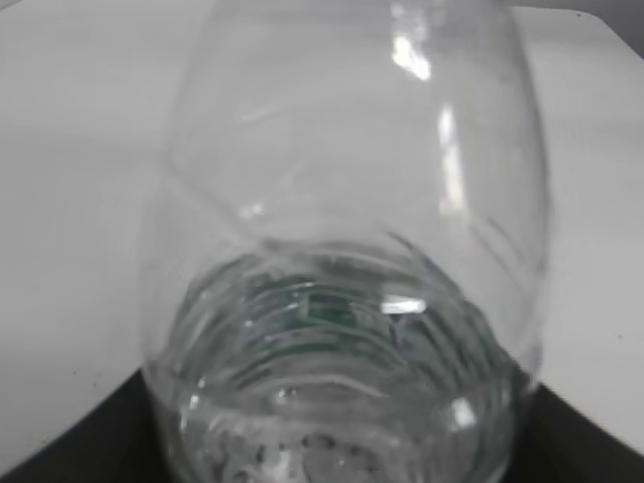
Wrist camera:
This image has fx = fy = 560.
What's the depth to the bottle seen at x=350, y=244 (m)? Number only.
0.276
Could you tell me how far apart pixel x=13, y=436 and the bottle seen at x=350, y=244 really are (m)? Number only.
0.157
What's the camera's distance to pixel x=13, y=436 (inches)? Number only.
7.3
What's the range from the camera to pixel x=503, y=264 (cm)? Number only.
27.8
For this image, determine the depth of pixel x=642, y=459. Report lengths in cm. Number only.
7.8
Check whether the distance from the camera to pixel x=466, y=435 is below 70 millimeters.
no
